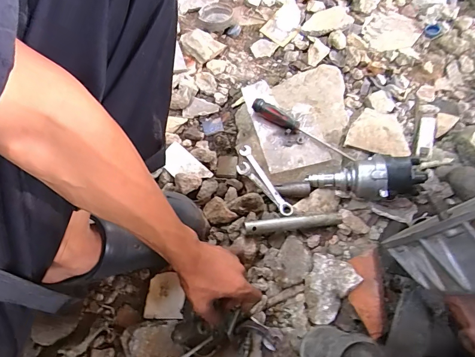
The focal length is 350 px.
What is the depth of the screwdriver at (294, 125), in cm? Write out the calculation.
Opposite edges: (253, 100), (353, 161)
Real size across the view: about 22.1 cm
Size in the image = sqrt((353 - 253)^2 + (161 - 100)^2) = 117 px
Distance from the camera = focal length * real size / size in the image = 350 * 22.1 / 117 = 66.1 cm
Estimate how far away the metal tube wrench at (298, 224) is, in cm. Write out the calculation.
Opposite edges: (244, 228), (342, 218)
Real size across the view: about 16.8 cm
Size in the image = sqrt((342 - 244)^2 + (228 - 218)^2) = 99 px
Distance from the camera = focal length * real size / size in the image = 350 * 16.8 / 99 = 59.4 cm
